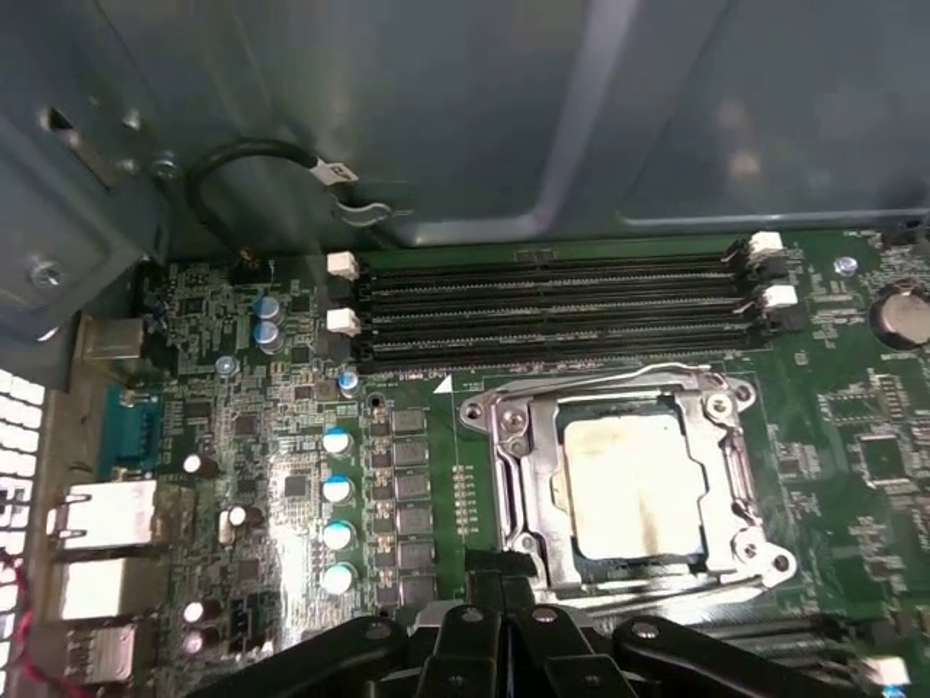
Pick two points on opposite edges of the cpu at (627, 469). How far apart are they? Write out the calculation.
Actual size: about 4.5 cm
Endpoints: (624, 413), (634, 557)
Apparent size = sqrt((634 - 624)^2 + (557 - 413)^2) = 144 px
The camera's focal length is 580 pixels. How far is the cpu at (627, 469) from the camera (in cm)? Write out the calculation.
Distance = focal length * actual size / apparent size = 580 * 4.5 / 144 = 18.1 cm
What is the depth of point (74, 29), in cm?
11.7
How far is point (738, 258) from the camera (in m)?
0.207
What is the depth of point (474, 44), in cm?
13.5
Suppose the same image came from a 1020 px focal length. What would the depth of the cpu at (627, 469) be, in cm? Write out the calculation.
Distance = focal length * actual size / apparent size = 1020 * 4.5 / 144 = 31.9 cm
